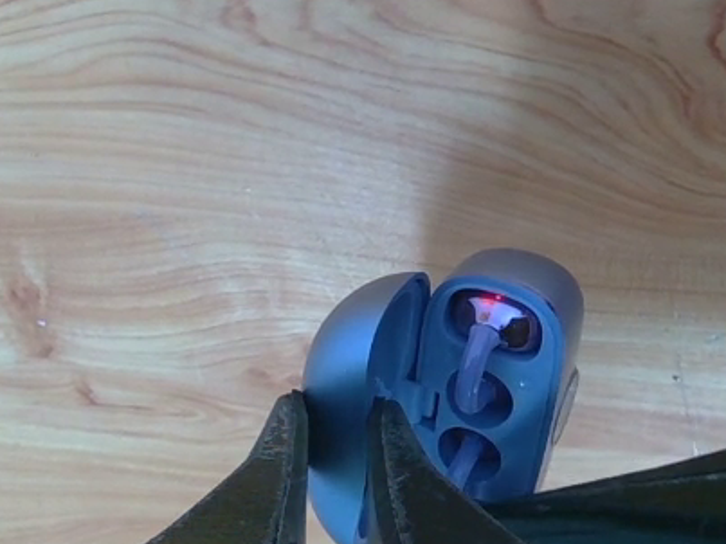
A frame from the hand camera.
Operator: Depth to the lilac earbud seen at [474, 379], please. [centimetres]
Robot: 14.1cm from the camera.
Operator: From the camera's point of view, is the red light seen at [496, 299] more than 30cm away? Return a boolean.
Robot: false
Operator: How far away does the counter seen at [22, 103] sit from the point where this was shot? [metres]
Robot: Around 0.220m.
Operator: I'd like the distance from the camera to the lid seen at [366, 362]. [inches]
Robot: About 5.2in from the camera.
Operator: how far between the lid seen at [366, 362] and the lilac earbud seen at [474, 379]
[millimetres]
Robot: About 22mm apart.
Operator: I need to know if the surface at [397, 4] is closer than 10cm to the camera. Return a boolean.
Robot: false
